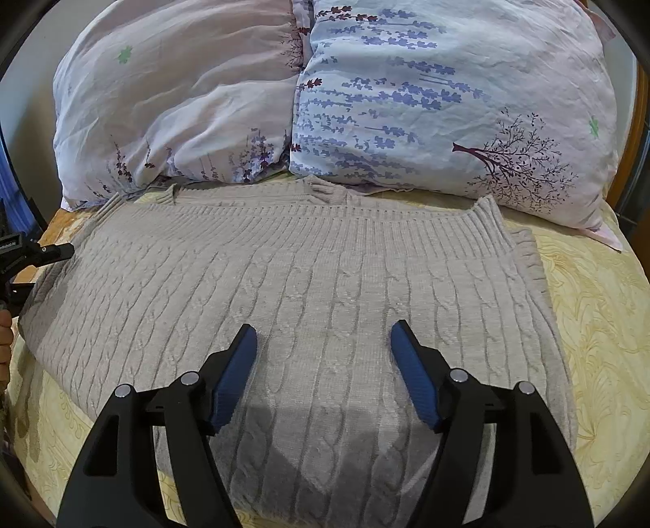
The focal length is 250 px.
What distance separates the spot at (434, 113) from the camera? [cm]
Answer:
15.6 centimeters, roughly.
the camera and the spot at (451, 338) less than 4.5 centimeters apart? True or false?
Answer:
false
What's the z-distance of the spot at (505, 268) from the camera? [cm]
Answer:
The depth is 13.2 centimeters.
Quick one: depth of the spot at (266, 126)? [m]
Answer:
About 0.218 meters.
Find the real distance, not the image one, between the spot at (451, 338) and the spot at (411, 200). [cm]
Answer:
Roughly 13.9 centimeters in a straight line.
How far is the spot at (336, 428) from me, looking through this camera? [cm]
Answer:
Its depth is about 8.3 centimeters.
